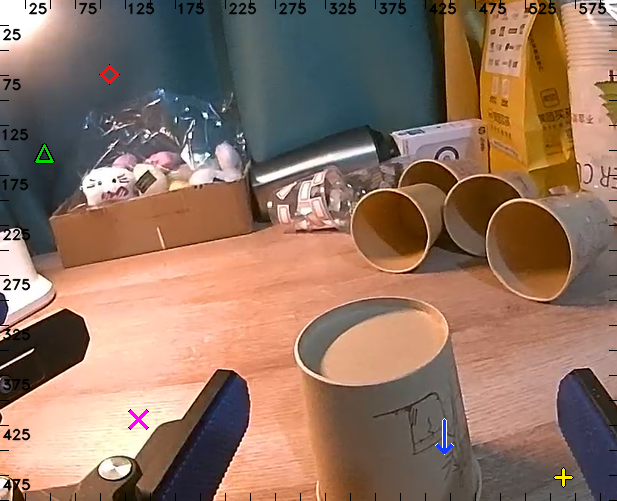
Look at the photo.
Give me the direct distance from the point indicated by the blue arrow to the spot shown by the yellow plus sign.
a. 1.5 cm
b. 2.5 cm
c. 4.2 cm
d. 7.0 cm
d
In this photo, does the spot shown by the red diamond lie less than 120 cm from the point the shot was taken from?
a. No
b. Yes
b
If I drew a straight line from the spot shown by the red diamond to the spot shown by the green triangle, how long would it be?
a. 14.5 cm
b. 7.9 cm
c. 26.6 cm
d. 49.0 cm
a
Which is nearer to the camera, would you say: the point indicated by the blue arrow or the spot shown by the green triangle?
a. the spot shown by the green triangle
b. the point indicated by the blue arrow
b
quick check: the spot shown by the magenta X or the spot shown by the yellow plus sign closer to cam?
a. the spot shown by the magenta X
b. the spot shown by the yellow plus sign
b
